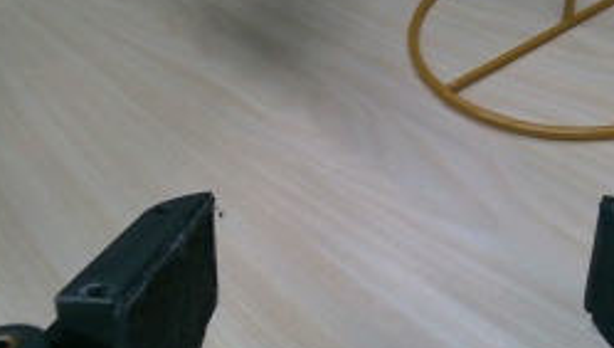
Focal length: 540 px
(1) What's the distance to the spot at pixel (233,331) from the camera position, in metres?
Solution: Roughly 0.201 metres.
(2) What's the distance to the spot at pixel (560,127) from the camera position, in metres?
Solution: Roughly 0.222 metres.
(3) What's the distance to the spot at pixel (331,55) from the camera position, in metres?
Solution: Roughly 0.296 metres.
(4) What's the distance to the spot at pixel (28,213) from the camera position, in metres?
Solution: Roughly 0.270 metres.
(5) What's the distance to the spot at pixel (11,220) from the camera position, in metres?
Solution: Roughly 0.270 metres.
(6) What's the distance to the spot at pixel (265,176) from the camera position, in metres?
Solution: Roughly 0.249 metres.
